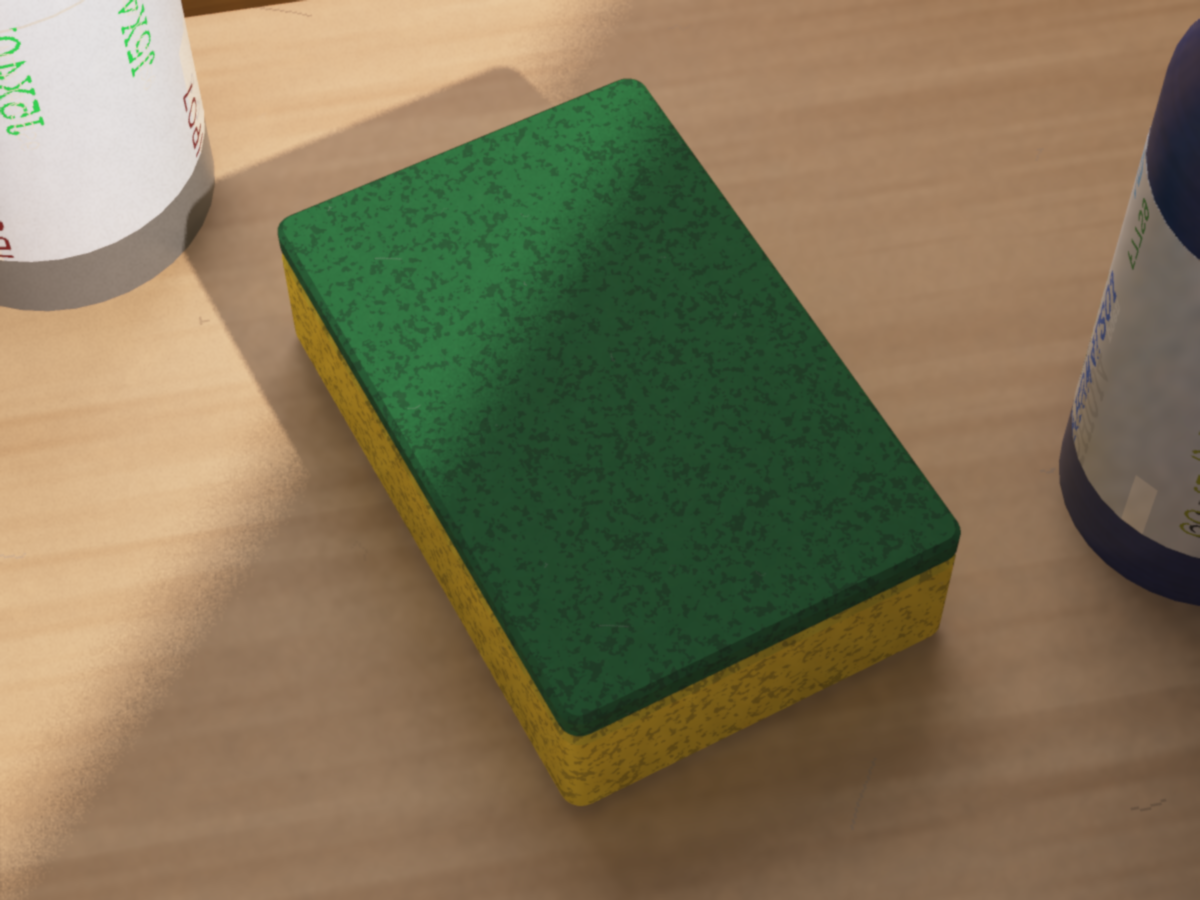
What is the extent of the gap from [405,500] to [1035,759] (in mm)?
112

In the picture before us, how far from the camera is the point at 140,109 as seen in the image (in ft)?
1.384

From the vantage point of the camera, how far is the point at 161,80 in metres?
0.424

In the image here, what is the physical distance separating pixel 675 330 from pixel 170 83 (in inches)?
3.87

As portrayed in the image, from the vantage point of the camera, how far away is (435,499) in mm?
393

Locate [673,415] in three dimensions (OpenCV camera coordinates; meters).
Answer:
(0.012, -0.006, 0.400)

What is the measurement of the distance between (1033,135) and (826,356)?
9.2 cm

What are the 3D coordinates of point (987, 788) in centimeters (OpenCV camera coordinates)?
(6.2, 5.4, 40.0)

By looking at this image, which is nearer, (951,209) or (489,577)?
(489,577)

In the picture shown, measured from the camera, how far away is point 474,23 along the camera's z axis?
48.8 centimetres

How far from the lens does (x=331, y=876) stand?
15.43 inches

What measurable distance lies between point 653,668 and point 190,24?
185 millimetres

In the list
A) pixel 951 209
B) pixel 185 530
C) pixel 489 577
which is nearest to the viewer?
pixel 489 577

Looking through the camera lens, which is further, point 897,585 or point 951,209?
point 951,209

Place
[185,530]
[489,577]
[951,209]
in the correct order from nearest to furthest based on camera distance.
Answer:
[489,577]
[185,530]
[951,209]

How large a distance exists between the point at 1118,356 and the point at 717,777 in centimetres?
9.2

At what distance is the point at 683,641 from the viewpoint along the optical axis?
378 mm

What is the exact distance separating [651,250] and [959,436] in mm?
65

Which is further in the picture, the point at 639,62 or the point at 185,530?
the point at 639,62

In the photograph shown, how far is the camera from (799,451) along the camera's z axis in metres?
0.396

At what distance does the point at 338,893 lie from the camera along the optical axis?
1.280 ft

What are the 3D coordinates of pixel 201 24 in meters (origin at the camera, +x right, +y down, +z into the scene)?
(-0.078, -0.083, 0.489)

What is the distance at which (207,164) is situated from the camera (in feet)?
1.506
